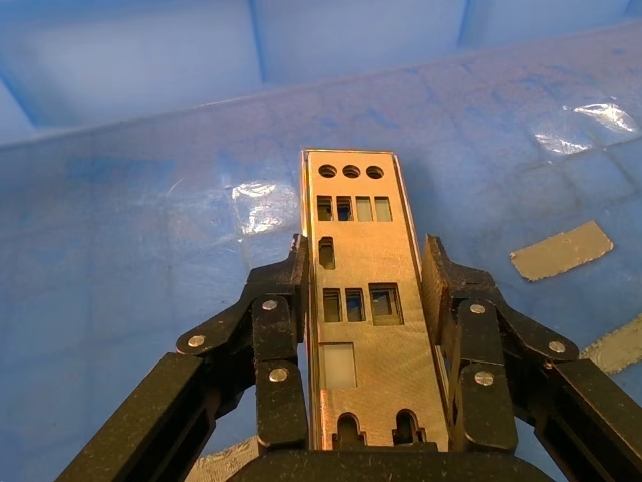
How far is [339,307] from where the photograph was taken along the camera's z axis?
15.2cm

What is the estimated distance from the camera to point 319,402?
0.426 ft

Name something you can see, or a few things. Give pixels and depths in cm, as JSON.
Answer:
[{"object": "tray floor", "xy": [119, 282], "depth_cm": 20.2}]

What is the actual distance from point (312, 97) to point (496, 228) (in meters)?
0.139

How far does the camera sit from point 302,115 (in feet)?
0.866

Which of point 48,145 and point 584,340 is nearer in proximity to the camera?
point 584,340

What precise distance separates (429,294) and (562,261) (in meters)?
0.088

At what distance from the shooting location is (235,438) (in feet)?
0.525

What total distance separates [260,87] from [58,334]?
0.177 metres

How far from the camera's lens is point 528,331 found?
109mm

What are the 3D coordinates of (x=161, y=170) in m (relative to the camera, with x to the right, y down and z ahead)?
(-0.087, -0.038, 0.243)

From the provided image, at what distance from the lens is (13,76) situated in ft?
0.782

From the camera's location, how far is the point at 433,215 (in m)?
0.214

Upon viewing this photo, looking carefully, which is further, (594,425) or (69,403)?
(69,403)

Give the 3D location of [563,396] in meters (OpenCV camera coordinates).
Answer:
(0.054, 0.034, 0.093)

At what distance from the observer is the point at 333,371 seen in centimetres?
13.5

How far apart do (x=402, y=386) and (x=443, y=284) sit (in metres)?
0.033

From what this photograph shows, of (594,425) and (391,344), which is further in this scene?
(391,344)
